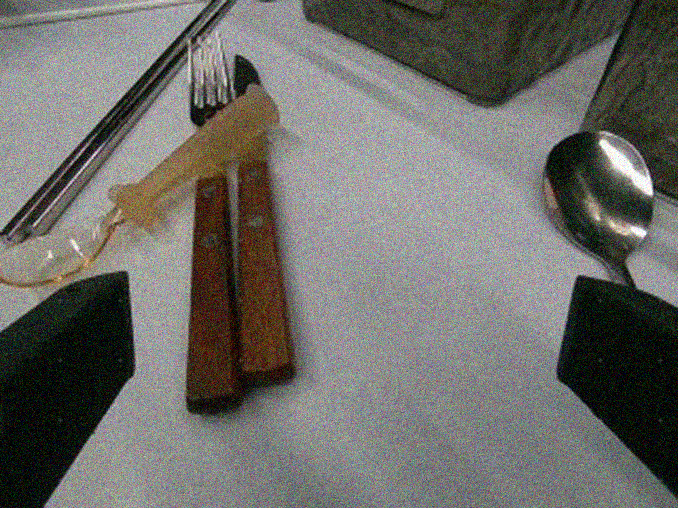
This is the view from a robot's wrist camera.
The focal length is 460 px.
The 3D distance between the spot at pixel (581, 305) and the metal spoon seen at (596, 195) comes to 10 cm.
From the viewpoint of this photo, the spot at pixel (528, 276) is 16 cm away.
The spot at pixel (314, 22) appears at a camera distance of 29 cm.
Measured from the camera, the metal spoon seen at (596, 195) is 17 cm away.
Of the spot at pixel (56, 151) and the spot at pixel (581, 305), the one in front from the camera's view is the spot at pixel (581, 305).
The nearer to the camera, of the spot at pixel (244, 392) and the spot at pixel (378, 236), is the spot at pixel (244, 392).
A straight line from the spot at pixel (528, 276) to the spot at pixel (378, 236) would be 5 cm long.
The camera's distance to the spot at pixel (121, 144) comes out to 22 cm.
